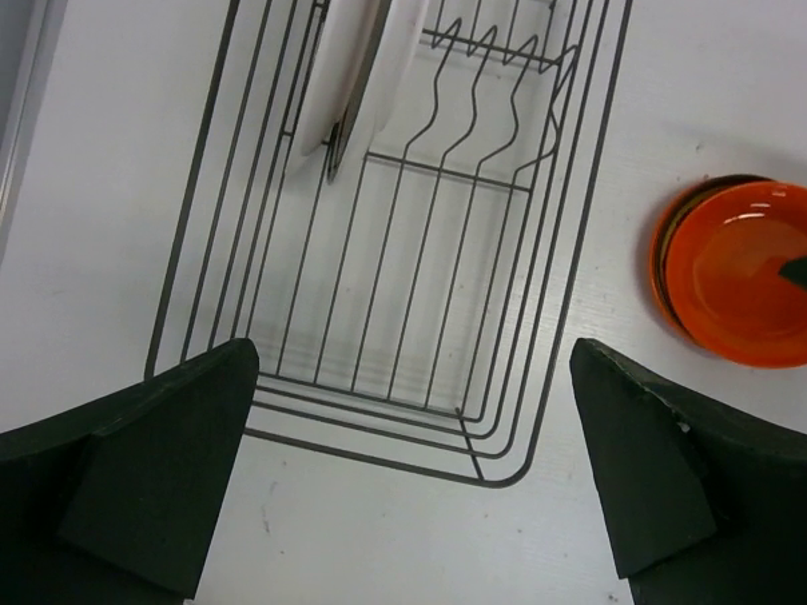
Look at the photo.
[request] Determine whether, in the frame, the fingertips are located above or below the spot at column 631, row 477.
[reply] Above
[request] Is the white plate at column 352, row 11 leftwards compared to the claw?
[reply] Yes
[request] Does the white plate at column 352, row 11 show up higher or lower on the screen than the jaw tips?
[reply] Higher
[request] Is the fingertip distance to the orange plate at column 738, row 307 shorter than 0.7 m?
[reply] Yes
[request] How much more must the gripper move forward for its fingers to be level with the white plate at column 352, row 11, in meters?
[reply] 0.181
